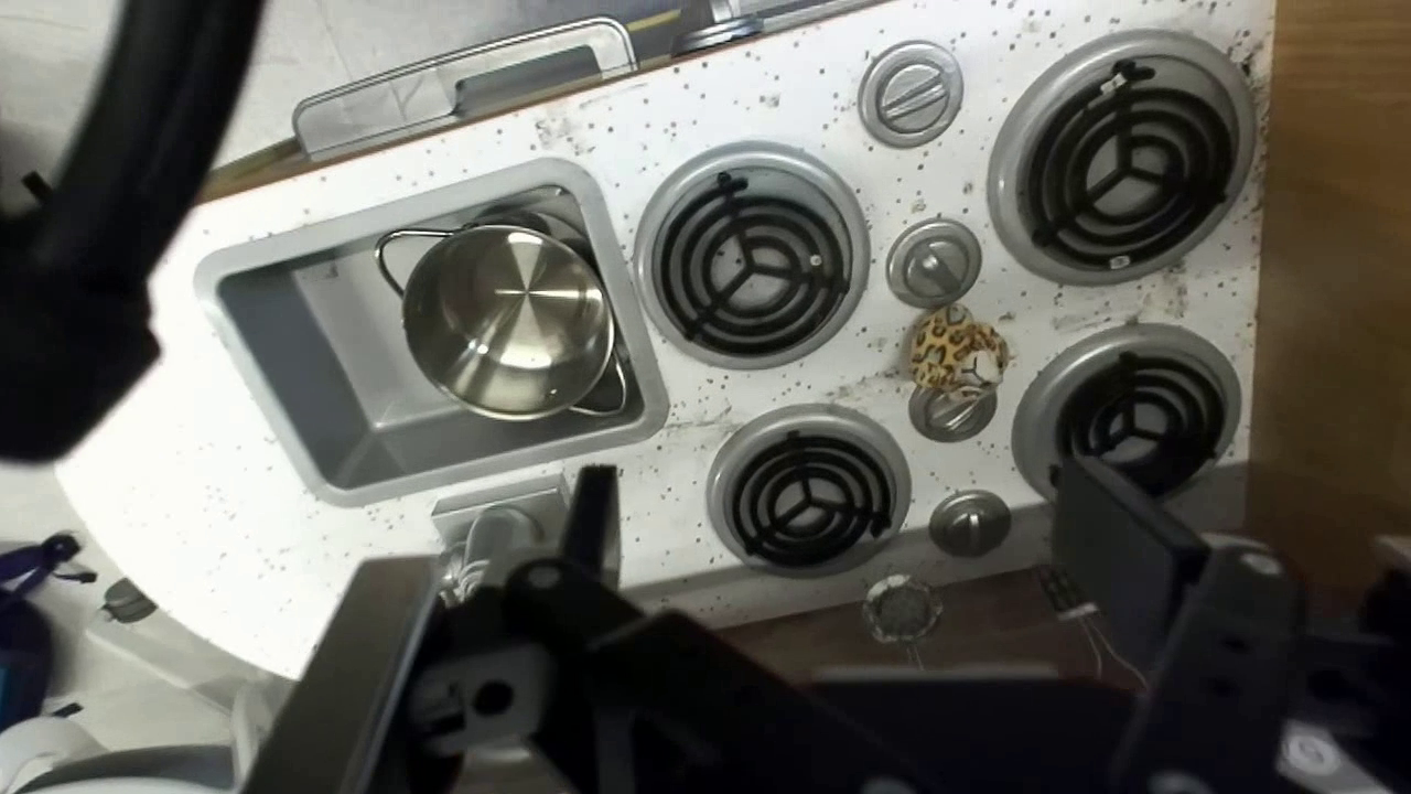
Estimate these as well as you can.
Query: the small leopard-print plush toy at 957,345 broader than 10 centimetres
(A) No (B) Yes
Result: A
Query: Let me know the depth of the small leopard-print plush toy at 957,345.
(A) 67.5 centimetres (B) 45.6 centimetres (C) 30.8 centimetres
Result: B
